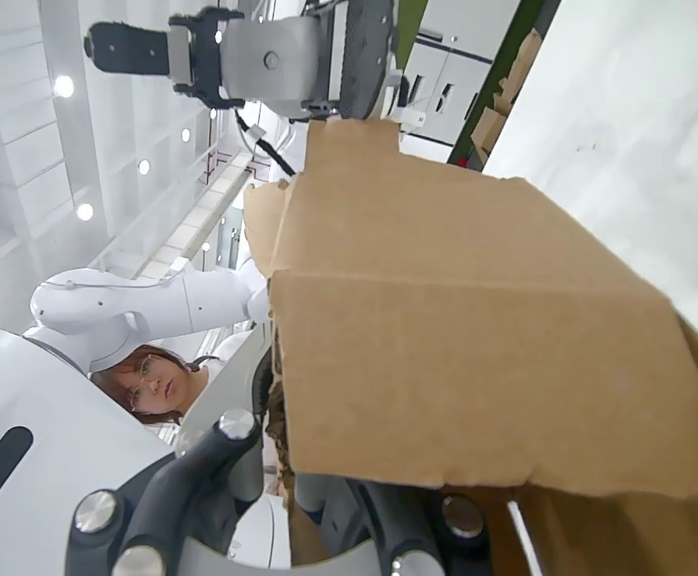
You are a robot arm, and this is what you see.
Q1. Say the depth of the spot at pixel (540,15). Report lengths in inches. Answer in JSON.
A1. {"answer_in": 34.2}

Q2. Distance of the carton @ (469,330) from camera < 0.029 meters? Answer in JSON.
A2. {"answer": false}

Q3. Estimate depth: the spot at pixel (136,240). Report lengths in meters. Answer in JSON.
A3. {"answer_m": 5.180}

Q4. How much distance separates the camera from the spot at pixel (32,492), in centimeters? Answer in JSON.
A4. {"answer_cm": 25.8}

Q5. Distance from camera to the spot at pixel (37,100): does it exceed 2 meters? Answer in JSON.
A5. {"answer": true}

